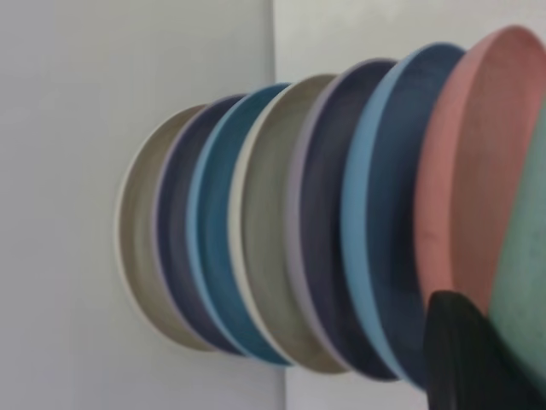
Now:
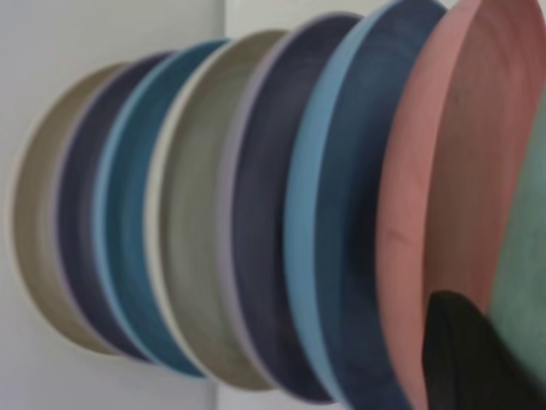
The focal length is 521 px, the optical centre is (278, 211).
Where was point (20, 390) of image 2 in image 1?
[118, 384]
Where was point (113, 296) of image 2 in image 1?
[206, 296]
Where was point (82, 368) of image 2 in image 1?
[168, 365]
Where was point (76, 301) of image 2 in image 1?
[173, 302]
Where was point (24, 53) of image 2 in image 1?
[112, 96]
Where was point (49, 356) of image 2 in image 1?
[142, 355]
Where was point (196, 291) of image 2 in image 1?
[274, 290]
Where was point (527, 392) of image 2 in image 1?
on the gripper
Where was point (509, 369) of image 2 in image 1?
on the gripper
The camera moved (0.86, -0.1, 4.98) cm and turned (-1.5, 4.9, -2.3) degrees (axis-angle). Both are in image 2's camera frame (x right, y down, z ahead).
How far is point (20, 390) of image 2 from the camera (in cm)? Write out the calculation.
In image 1: (118, 384)
Lens distortion: small
Corrected for the turn = (118, 384) rotated by (1.5, -4.9, 2.3) degrees = (63, 367)
Parallax in x = 63 - 20 = 43 px
Pixels from centre = 63 - 278 = -215 px
Depth = (focal length * move right - pixels from centre * move ahead) / parallax = (521 * 0.86 - (-215) * 4.98) / 43 = (448.06 - (-1070.7)) / 43 = 1518.76 / 43 = 35.3 cm
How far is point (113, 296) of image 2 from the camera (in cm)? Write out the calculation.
In image 1: (206, 296)
Lens distortion: small
Corrected for the turn = (206, 296) rotated by (1.5, -4.9, 2.3) degrees = (157, 279)
Parallax in x = 157 - 113 = 44 px
Pixels from centre = 157 - 278 = -121 px
Depth = (focal length * move right - pixels from centre * move ahead) / parallax = (521 * 0.86 - (-121) * 4.98) / 44 = (448.06 - (-602.58)) / 44 = 1050.64 / 44 = 23.9 cm
